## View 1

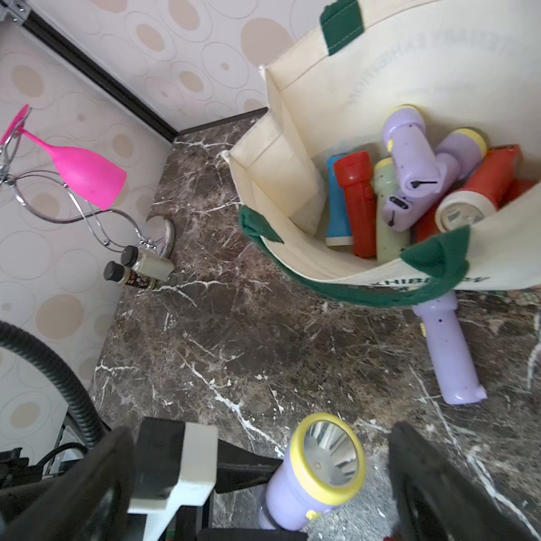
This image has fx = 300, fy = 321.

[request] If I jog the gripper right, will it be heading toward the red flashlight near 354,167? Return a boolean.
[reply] True
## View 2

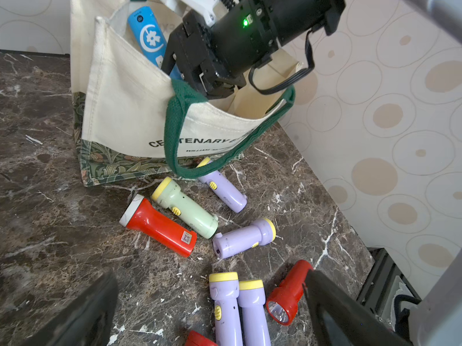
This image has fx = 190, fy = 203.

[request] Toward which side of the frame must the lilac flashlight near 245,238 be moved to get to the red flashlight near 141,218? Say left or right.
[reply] Left
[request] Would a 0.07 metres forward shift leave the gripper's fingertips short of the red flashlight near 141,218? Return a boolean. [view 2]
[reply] True
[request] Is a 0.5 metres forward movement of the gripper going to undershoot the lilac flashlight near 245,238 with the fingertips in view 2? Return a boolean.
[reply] False
